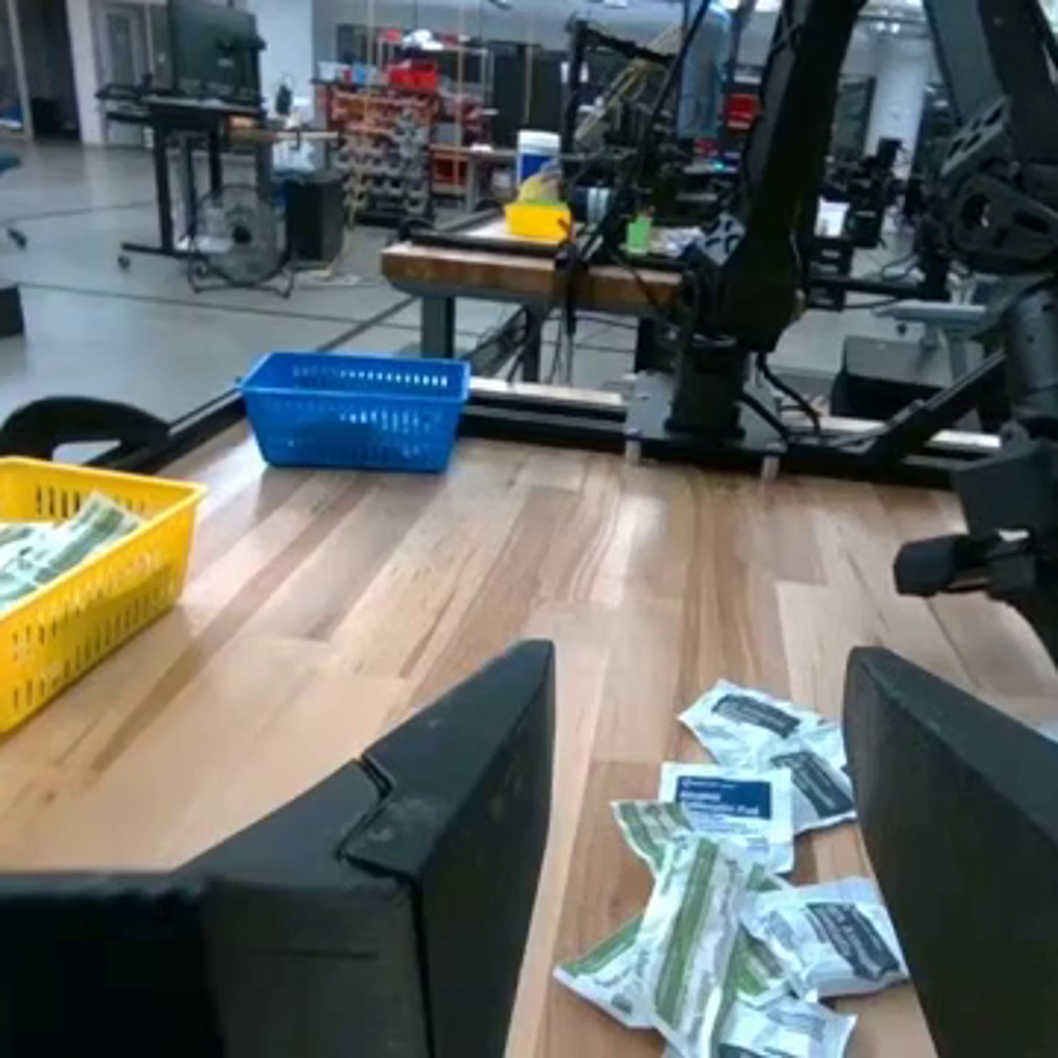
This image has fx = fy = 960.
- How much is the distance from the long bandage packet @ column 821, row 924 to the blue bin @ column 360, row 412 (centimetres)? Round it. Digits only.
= 48
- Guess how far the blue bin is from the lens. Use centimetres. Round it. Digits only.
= 66
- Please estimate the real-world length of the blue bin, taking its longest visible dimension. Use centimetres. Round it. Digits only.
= 14
